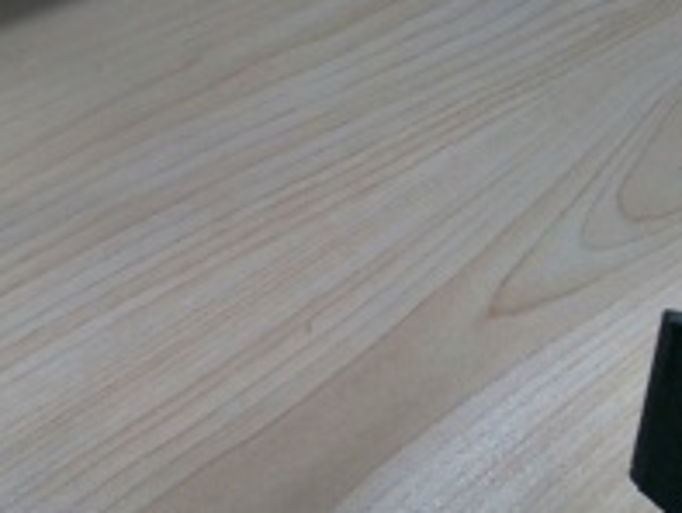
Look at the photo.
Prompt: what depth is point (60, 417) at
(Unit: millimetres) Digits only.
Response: 118

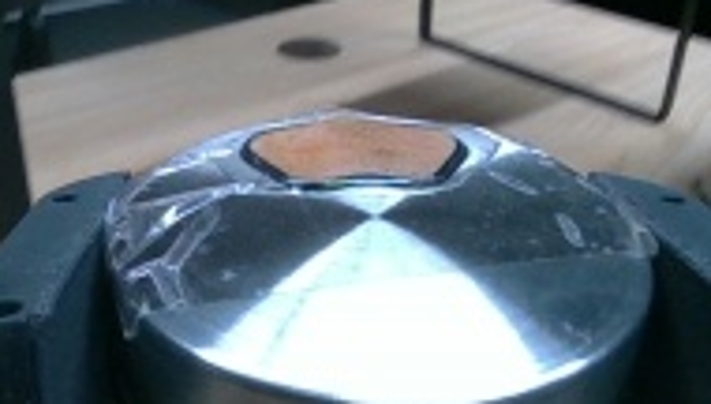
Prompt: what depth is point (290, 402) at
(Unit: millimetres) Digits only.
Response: 64

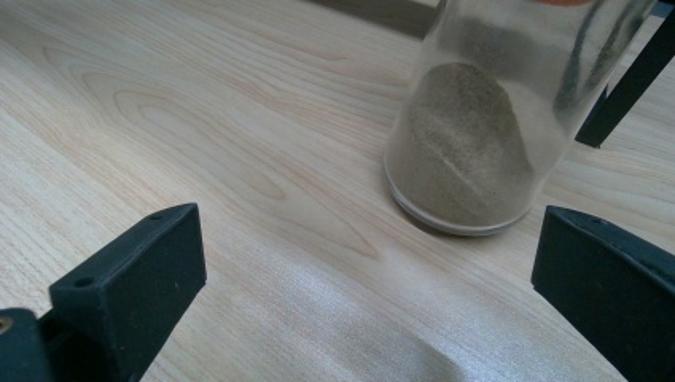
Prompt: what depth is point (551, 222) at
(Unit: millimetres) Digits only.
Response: 83

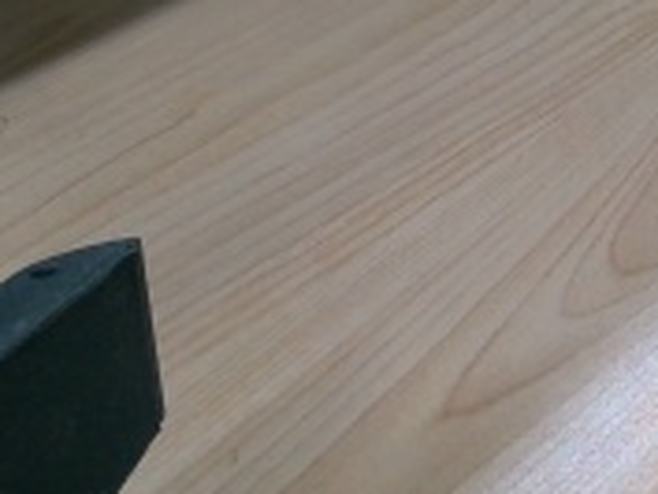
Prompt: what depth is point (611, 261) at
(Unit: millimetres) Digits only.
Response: 135

